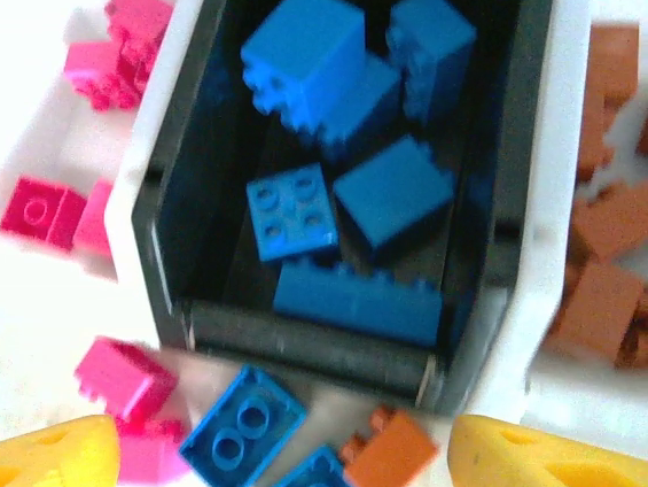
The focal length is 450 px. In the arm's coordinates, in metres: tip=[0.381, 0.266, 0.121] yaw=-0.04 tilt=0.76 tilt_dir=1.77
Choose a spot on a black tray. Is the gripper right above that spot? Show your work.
Black tray: at (304, 338)
Where the gripper would land: (337, 418)
Offset right in the picture ≈ -0.007 m
Offset up in the picture ≈ 0.030 m
Picture right, in the arm's axes = (cos(yaw), sin(yaw)) = (cos(-0.04), sin(-0.04)) = (0.999, -0.040)
Picture up, in the arm's axes = (-sin(yaw), cos(yaw)) = (0.040, 0.999)
Move = offset right * picture right + offset up * picture up = -0.007 * (0.999, -0.040) + 0.030 * (0.040, 0.999) = (-0.006, 0.030) m
Goal = tip + move = (0.381, 0.266) + (-0.006, 0.030) = (0.375, 0.296) m
Distance to move = sqrt((-0.006)^2 + 0.030^2) = 0.031 m
Lined up (within 0.02 m)? 0.031 >= 0.02, so no
